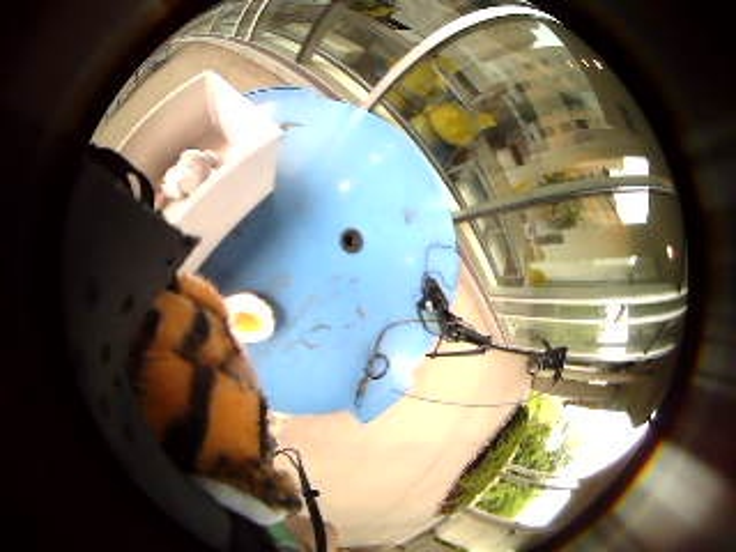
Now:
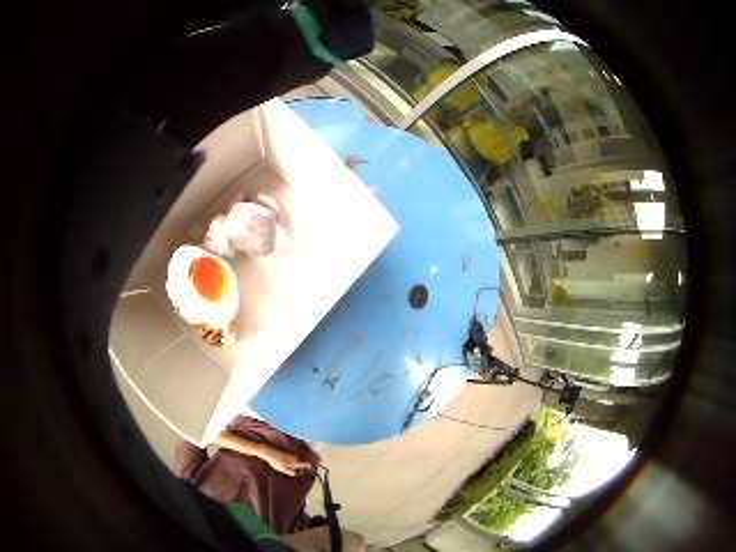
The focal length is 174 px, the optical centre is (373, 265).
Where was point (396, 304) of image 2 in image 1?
[326, 247]
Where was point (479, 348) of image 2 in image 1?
[431, 302]
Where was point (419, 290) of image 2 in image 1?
[352, 235]
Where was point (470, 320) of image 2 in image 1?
[422, 277]
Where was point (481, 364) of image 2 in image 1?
[438, 322]
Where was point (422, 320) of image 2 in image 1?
[358, 267]
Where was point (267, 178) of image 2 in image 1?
[215, 141]
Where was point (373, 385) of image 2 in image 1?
[307, 336]
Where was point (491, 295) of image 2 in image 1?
[444, 253]
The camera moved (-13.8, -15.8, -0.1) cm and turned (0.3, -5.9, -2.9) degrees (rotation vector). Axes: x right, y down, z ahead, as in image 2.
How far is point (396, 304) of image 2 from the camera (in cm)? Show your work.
Match in image 1: (326, 247)
Lens distortion: small
Without the rotation = (326, 247) rotated by (-0.3, 5.9, 2.9) degrees = (346, 246)
Shift in y = 246 - 304 = -58 px
Pixels from centre = 246 - 265 = -19 px
Depth = (focal length * move down - pixels from centre * move ahead) / shift = (174 * (-15.8) - (-19) * (-0.1)) / (-58) = (-2749.2 - 1.9) / (-58) = -2751.1 / (-58) = 47.4 cm
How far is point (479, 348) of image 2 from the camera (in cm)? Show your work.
Match in image 1: (431, 302)
Lens distortion: too large to triangulate
Estimated depth ≈ 53.1 cm
